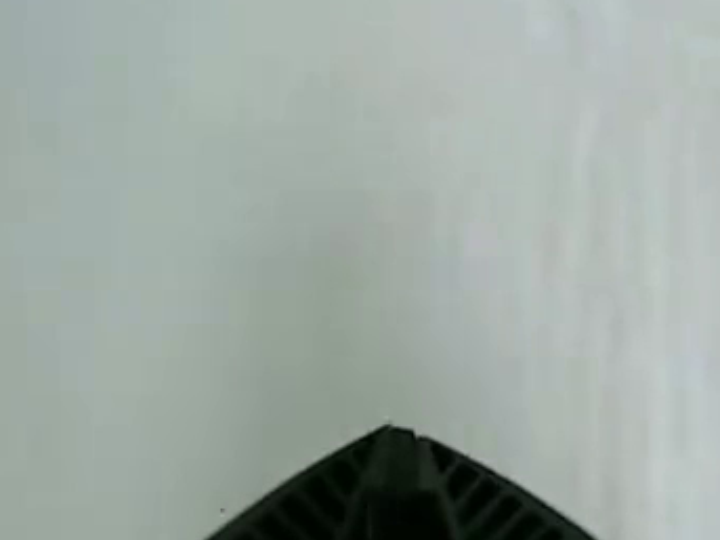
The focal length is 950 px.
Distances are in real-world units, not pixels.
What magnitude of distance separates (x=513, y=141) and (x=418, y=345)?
55 mm

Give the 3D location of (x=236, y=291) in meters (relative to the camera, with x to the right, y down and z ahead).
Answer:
(-0.035, 0.006, 0.274)

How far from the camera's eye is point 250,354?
26.6 cm

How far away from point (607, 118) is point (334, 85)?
0.273ft

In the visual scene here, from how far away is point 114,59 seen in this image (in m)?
0.325

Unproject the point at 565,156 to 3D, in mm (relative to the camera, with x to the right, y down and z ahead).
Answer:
(49, -27, 223)

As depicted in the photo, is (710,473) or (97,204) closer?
(710,473)

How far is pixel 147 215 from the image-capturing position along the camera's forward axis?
0.988 feet

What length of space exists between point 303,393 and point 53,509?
0.098 m

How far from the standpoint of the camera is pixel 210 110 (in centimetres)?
29.5

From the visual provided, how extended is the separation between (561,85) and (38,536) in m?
0.206

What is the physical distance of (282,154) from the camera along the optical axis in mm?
275

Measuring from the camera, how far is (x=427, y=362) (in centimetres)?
23.3

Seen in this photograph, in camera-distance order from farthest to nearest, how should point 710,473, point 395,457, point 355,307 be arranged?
point 355,307 → point 710,473 → point 395,457

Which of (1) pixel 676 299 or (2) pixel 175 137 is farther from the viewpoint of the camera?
(2) pixel 175 137

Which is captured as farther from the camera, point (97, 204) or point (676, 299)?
point (97, 204)

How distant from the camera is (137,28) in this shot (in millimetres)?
322

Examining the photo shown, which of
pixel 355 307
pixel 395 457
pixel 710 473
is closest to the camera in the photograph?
pixel 395 457

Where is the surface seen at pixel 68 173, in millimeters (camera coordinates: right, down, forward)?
(-95, -31, 327)

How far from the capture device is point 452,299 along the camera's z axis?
23.3 centimetres

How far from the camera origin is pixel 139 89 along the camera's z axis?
31.5cm

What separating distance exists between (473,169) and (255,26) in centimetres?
9.3

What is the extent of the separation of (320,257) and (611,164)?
3.31 inches
